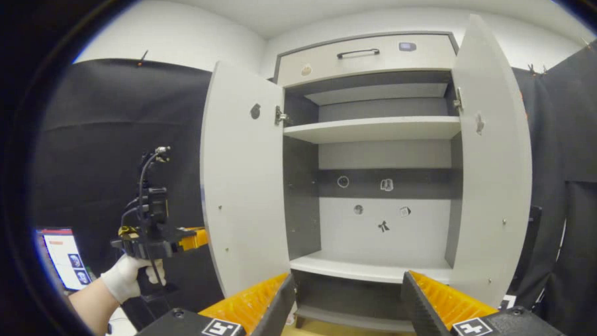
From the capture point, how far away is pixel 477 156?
28.0cm

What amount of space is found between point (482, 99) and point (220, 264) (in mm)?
604

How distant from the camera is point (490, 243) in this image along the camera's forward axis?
193mm

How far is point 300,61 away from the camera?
0.586 m

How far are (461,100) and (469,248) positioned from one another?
0.366 m

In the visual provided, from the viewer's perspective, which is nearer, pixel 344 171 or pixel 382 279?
pixel 382 279

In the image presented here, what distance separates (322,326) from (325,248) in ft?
1.327

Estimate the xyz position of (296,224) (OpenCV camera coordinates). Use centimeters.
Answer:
(-1.2, 21.8, 70.1)

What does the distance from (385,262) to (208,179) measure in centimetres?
62.5

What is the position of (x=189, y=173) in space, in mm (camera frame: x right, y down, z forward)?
(-734, 15, 1290)

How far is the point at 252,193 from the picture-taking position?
50.6cm

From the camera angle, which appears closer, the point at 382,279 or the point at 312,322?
the point at 382,279

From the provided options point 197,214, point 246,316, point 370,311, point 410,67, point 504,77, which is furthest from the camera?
point 197,214

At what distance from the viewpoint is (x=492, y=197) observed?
0.207 m

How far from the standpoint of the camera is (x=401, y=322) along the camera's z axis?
1.554 feet

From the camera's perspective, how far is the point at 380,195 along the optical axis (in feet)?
2.503

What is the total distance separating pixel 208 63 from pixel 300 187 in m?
1.785

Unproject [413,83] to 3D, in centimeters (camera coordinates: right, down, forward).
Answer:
(31.9, -29.9, 52.0)

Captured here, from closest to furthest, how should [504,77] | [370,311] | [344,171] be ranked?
[504,77], [370,311], [344,171]

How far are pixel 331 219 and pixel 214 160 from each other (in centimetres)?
61.5

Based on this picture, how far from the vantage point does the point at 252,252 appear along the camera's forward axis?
0.481 m

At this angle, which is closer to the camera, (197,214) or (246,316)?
(246,316)

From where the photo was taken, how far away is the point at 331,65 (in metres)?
0.535
